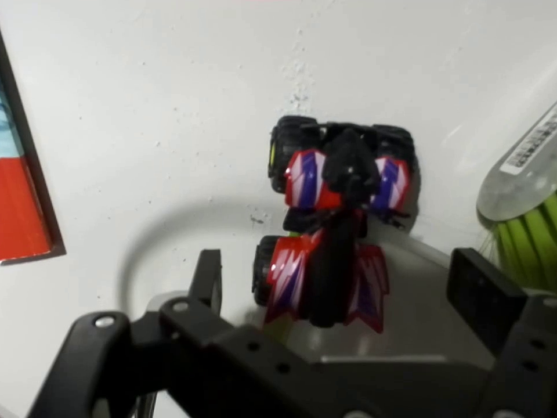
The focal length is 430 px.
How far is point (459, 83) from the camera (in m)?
0.172
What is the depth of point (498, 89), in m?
0.174
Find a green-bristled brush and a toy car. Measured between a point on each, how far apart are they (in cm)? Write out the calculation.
Green-bristled brush: at (552, 193), depth ≈ 15.4 cm
Toy car: at (340, 164), depth ≈ 14.0 cm
Offset in the image plane ≈ 8.0 cm
Depth offset = 15.4 - 14.0 = 1.4 cm
Straight-line distance = √(offset in the image plane² + depth offset²) = √(8.0² + 1.4²) = 8.1 cm
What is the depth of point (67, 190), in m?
0.184
